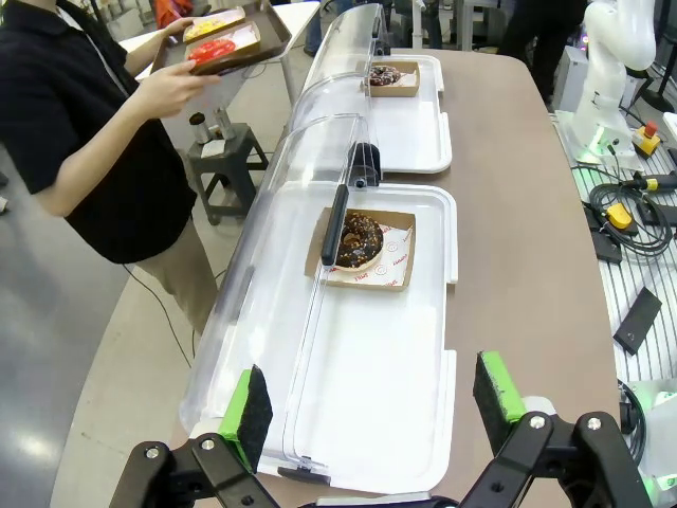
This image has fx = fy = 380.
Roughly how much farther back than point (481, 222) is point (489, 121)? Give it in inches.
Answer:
Roughly 6.0 inches farther from the camera.
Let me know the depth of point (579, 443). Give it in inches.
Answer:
3.0 inches, roughly.
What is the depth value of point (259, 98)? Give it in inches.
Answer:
Approximately 97.1 inches.
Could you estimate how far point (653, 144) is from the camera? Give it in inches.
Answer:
About 31.4 inches from the camera.
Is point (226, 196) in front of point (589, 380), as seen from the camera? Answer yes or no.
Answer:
no
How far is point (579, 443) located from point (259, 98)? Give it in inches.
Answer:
The distance is about 107.1 inches.
